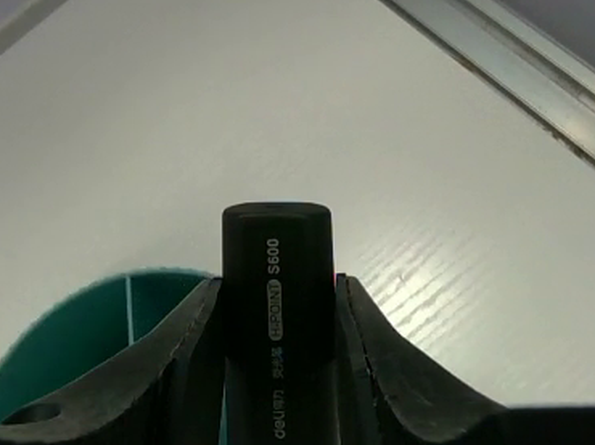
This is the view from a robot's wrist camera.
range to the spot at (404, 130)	345 mm.
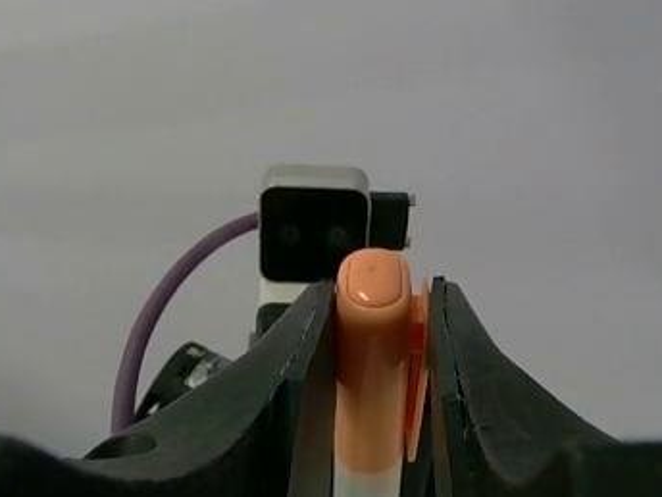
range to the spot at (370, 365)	143 mm.
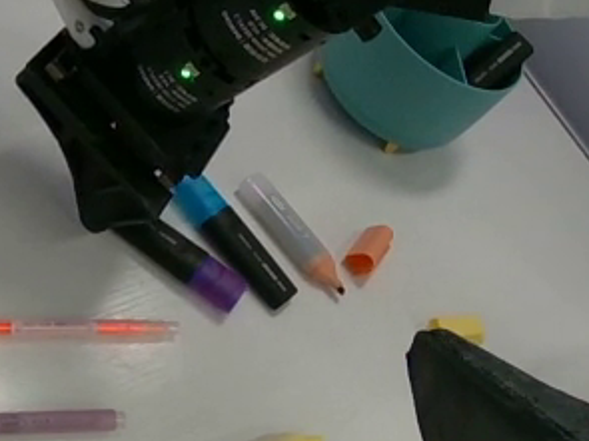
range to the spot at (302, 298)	522 mm.
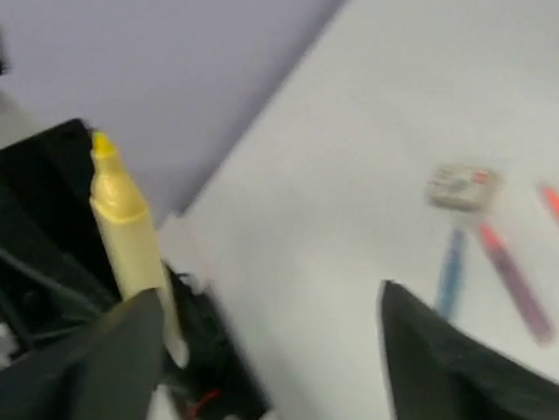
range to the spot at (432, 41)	589 mm.
